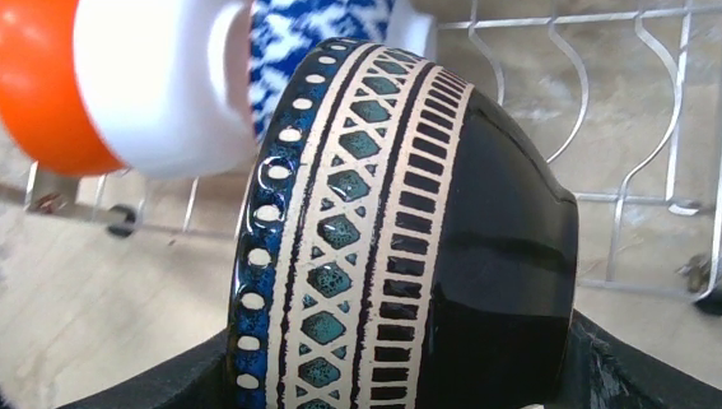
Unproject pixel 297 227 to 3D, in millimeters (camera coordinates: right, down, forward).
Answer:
(-10, 4, 91)

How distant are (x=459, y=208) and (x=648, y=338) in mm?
198

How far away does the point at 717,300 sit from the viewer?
0.226m

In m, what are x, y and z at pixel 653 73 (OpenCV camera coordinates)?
(0.146, -0.066, 0.267)

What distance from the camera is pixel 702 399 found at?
7.3 cm

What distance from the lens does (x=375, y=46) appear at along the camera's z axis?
0.118m

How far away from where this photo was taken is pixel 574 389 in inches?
3.97

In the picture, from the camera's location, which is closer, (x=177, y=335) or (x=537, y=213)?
(x=537, y=213)

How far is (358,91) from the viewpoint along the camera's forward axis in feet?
0.337

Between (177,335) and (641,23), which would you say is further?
(177,335)

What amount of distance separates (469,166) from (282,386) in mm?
51

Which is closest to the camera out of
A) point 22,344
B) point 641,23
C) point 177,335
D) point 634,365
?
point 634,365

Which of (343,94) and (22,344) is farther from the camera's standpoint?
(22,344)

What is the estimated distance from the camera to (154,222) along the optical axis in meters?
0.403

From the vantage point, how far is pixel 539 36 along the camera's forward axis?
29.9cm

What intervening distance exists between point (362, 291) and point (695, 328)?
0.215 metres

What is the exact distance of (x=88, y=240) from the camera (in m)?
0.431

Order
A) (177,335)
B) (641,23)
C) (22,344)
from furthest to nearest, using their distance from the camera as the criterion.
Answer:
(22,344), (177,335), (641,23)

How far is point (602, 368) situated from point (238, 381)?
6.2cm

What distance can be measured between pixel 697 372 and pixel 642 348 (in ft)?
0.083

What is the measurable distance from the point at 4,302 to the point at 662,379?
0.505m

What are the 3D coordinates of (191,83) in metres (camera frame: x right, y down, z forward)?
(-0.071, -0.051, 0.247)

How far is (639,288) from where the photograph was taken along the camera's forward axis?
248 millimetres
